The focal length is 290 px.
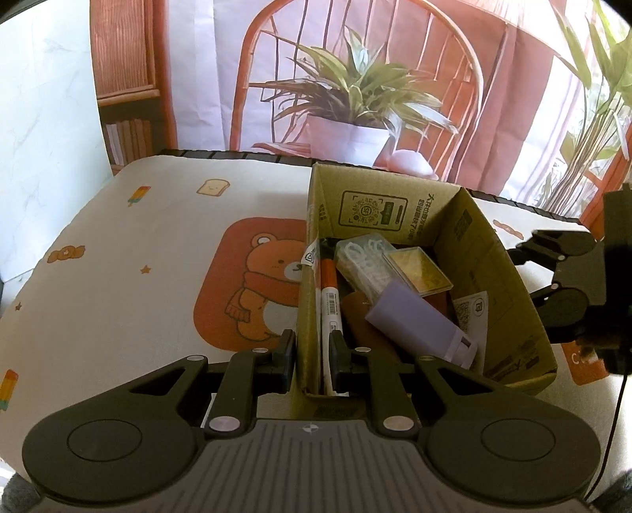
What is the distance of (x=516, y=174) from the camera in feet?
1.495

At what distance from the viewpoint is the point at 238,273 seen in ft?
0.936

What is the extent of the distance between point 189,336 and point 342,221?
0.604 feet

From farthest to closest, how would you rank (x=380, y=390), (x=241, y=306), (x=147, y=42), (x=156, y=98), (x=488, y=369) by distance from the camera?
(x=156, y=98), (x=147, y=42), (x=241, y=306), (x=488, y=369), (x=380, y=390)

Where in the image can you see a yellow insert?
(419, 270)

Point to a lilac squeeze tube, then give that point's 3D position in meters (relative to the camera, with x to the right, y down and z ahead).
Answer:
(415,318), at (0.070, 0.034, 0.193)

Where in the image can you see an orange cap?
(328, 273)

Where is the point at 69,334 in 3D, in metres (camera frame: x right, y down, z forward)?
(-0.237, 0.064, 0.206)

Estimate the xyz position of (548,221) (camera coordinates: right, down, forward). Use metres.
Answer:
(0.482, -0.096, 0.456)

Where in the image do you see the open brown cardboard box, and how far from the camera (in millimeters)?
(510, 308), 173 millimeters

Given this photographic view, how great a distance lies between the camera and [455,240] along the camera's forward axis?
0.268 metres

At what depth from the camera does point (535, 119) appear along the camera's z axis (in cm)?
36.3

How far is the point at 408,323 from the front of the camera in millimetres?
190

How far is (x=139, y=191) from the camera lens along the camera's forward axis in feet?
1.246

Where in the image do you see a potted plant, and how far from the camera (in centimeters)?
[352,103], 42.0 centimeters

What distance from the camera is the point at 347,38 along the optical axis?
1.124ft

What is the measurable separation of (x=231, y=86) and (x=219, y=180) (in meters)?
0.175

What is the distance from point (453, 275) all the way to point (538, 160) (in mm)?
409

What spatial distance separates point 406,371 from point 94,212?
444 millimetres

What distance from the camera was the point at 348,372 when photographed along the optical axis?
0.300 feet

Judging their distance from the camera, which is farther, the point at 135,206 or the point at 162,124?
the point at 162,124

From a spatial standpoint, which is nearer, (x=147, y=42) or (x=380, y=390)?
(x=380, y=390)
